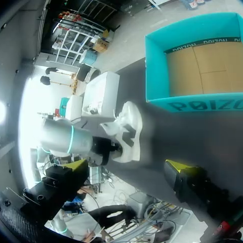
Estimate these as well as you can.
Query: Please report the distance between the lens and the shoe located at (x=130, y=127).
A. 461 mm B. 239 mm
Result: A
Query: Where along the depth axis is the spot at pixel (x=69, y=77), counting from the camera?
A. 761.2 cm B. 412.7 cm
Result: B
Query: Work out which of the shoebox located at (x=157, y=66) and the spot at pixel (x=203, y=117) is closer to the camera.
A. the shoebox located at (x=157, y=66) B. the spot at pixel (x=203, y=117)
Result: B
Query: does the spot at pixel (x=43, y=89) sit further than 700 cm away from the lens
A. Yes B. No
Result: B
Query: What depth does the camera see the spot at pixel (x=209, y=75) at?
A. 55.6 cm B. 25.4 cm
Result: B
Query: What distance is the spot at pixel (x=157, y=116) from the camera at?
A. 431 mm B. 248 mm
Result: A
